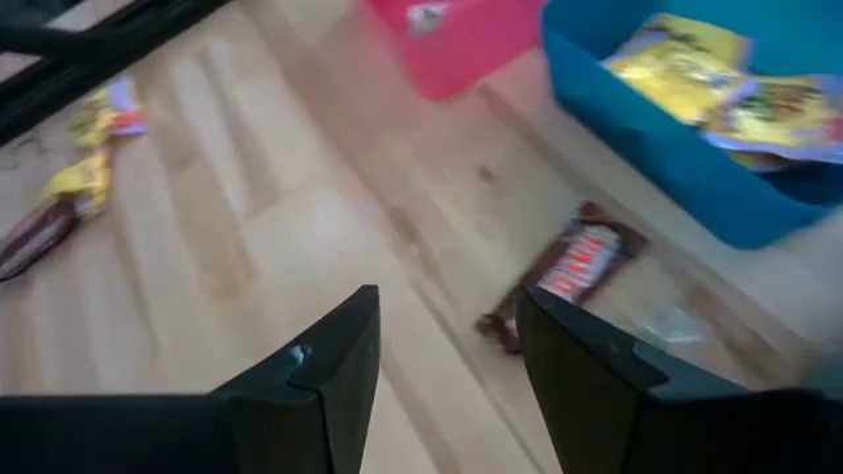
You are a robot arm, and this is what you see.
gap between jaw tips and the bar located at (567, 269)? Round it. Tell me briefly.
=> Around 5 inches to the bar located at (567, 269).
